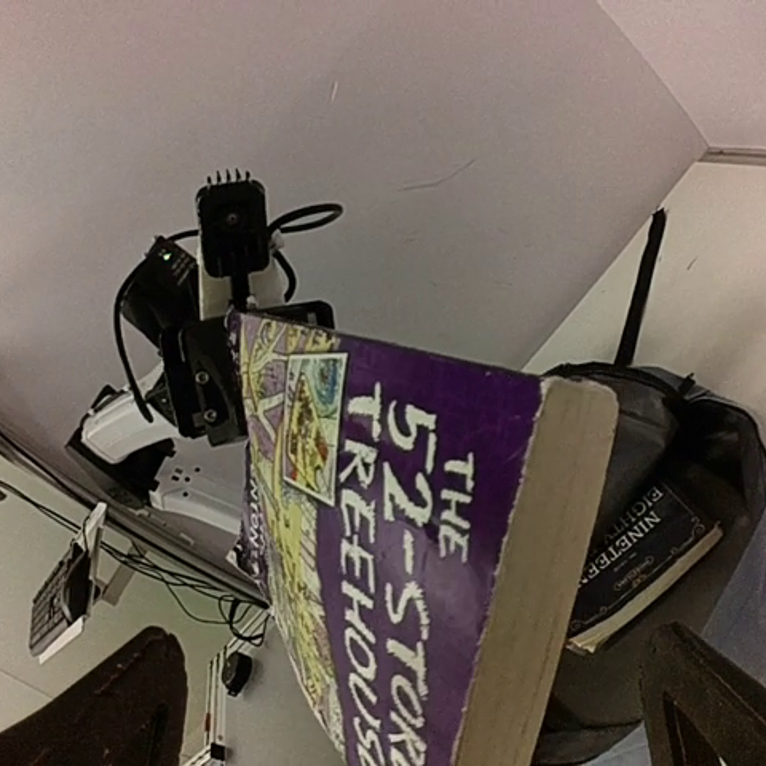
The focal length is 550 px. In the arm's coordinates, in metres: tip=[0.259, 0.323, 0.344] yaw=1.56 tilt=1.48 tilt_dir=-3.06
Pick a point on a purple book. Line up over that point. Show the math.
Purple book: pixel (423, 485)
Spot straight below the gripper: (430, 659)
Offset right in the picture ≈ 0.017 m
Offset up in the picture ≈ 0.023 m
Picture right, in the arm's axes = (cos(yaw), sin(yaw)) = (cos(1.56), sin(1.56)) = (0.011, 1.000)
Picture up, in the arm's axes = (-sin(yaw), cos(yaw)) = (-1.000, 0.011)
Move = offset right · picture right + offset up · picture up = 0.017 · (0.011, 1.000) + 0.023 · (-1.000, 0.011) = (-0.023, 0.017) m
New position = tip + move = (0.259, 0.323) + (-0.023, 0.017) = (0.236, 0.340) m
Length of the move = √((-0.023)² + 0.017²) = 0.029 m
Lined up before the move (within 0.02 m)? 0.029 ≥ 0.02, so no
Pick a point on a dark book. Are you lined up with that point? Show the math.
Dark book: pixel (661, 535)
Spot straight below the gripper: (430, 659)
Offset right in the picture ≈ -0.025 m (as if seen from straight overhead; perspective puts the point's pixel right of the landing spot)
Offset up in the picture ≈ 0.214 m
Picture right, in the arm's axes = (cos(yaw), sin(yaw)) = (cos(1.56), sin(1.56)) = (0.011, 1.000)
Picture up, in the arm's axes = (-sin(yaw), cos(yaw)) = (-1.000, 0.011)
Move = offset right · picture right + offset up · picture up = -0.025 · (0.011, 1.000) + 0.214 · (-1.000, 0.011) = (-0.214, -0.023) m
New position = tip + move = (0.259, 0.323) + (-0.214, -0.023) = (0.045, 0.300) m
Length of the move = √((-0.214)² + (-0.023)²) = 0.215 m
Lined up (within 0.02 m)? 0.215 ≥ 0.02, so no
